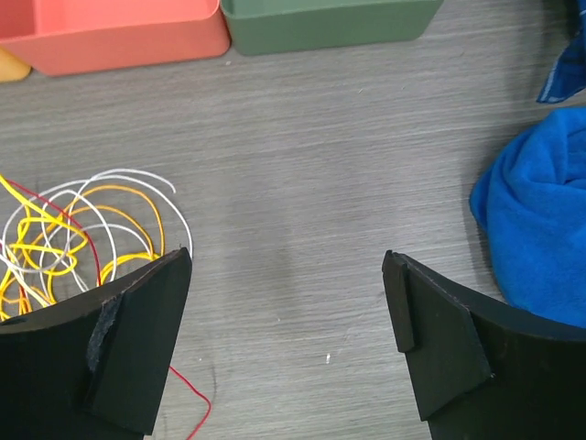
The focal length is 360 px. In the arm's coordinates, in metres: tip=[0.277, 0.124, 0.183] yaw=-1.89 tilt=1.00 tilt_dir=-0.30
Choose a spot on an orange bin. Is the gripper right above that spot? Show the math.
Orange bin: pixel (64, 37)
Where the gripper would land: (297, 263)
Error right in the picture ≈ -0.178 m
Error up in the picture ≈ 0.173 m
Picture right, in the arm's axes = (cos(yaw), sin(yaw)) = (cos(-1.89), sin(-1.89)) = (-0.314, -0.949)
Picture up, in the arm's axes = (-sin(yaw), cos(yaw)) = (0.949, -0.314)
Move = error right × picture right + error up × picture up = -0.178 × (-0.314, -0.949) + 0.173 × (0.949, -0.314) = (0.220, 0.115) m
Goal = tip + move = (0.277, 0.124) + (0.220, 0.115) = (0.497, 0.239) m
Distance to move = √(0.220² + 0.115²) = 0.248 m
Lined up (within 0.02 m)? 0.248 ≥ 0.02, so no
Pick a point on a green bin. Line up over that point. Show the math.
Green bin: pixel (265, 27)
Where the gripper would land: (297, 263)
Error right in the picture ≈ -0.025 m
Error up in the picture ≈ 0.190 m
Picture right, in the arm's axes = (cos(yaw), sin(yaw)) = (cos(-1.89), sin(-1.89)) = (-0.314, -0.949)
Picture up, in the arm's axes = (-sin(yaw), cos(yaw)) = (0.949, -0.314)
Move = error right × picture right + error up × picture up = -0.025 × (-0.314, -0.949) + 0.190 × (0.949, -0.314) = (0.188, -0.036) m
Goal = tip + move = (0.277, 0.124) + (0.188, -0.036) = (0.465, 0.088) m
Distance to move = √(0.188² + (-0.036)²) = 0.191 m
Lined up before the move (within 0.02 m)? 0.191 ≥ 0.02, so no
